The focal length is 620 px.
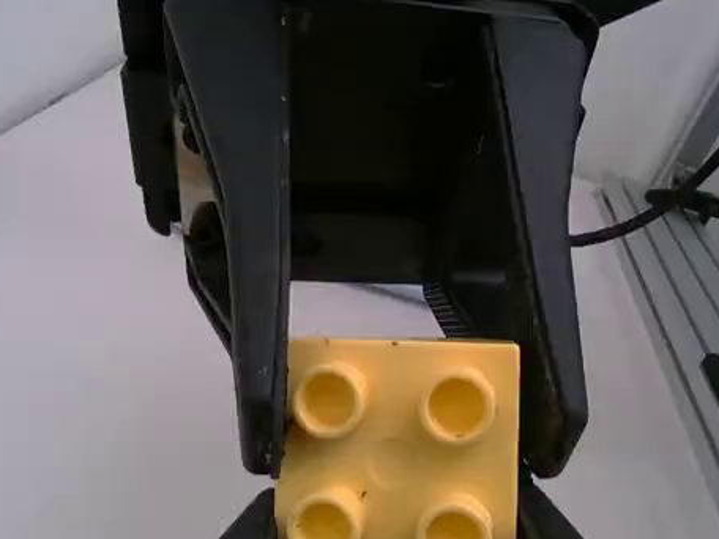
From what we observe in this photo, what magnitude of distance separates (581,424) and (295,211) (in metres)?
0.09

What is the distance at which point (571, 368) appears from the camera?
0.08 meters

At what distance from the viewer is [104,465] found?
0.35m

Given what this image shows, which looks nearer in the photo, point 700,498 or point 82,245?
point 700,498

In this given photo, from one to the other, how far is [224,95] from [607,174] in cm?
92.1

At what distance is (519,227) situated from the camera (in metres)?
0.09

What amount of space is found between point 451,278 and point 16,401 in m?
0.34

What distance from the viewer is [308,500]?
77mm

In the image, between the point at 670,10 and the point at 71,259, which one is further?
the point at 670,10

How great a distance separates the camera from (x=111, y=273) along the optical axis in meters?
0.49

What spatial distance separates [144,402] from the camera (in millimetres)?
395

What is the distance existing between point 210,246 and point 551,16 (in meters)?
0.08

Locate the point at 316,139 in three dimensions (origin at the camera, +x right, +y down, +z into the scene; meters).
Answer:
(-0.009, -0.028, 0.136)

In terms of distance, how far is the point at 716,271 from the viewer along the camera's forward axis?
70.3cm

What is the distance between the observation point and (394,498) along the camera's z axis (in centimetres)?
7.7

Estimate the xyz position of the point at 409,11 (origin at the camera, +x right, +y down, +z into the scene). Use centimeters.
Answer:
(0.9, -4.8, 11.7)

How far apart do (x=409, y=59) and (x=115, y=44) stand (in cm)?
83.1

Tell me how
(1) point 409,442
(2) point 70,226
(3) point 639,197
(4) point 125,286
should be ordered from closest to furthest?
1. (1) point 409,442
2. (4) point 125,286
3. (2) point 70,226
4. (3) point 639,197

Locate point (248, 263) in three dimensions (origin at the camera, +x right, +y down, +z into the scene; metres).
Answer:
(-0.014, -0.001, 0.081)

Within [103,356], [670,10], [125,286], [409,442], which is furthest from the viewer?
[670,10]

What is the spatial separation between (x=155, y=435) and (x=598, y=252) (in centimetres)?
56.5

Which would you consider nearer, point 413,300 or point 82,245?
point 82,245

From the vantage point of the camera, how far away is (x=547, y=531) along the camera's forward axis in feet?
0.24
